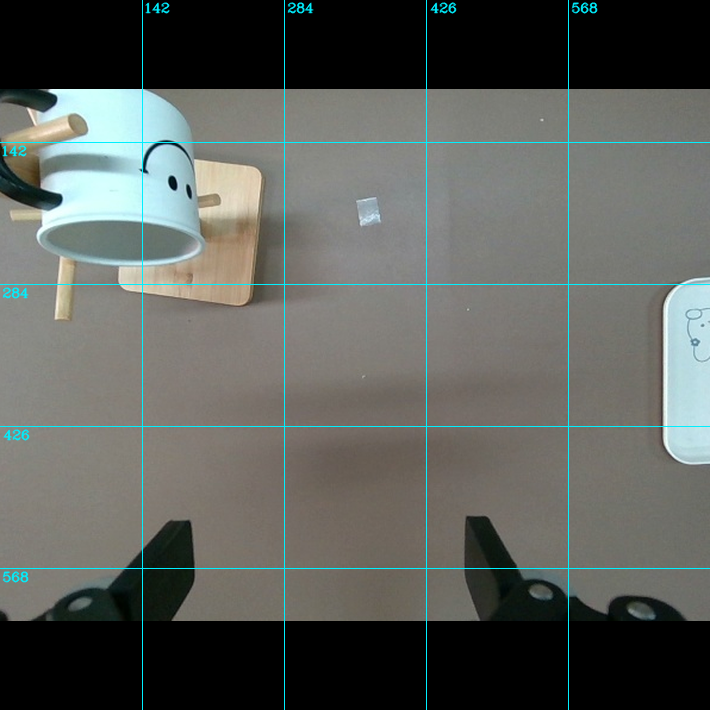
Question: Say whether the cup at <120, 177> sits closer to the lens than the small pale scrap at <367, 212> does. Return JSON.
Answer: {"answer": true}

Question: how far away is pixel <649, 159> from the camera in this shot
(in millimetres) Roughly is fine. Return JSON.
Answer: {"answer_mm": 506}

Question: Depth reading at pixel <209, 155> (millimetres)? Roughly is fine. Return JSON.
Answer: {"answer_mm": 537}

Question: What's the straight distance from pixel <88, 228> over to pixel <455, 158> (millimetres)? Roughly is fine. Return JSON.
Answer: {"answer_mm": 389}

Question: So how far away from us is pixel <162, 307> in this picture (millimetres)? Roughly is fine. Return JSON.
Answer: {"answer_mm": 565}

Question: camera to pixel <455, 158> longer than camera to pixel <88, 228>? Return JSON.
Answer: {"answer": true}

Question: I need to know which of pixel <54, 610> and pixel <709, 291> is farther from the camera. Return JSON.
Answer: {"answer": "pixel <709, 291>"}

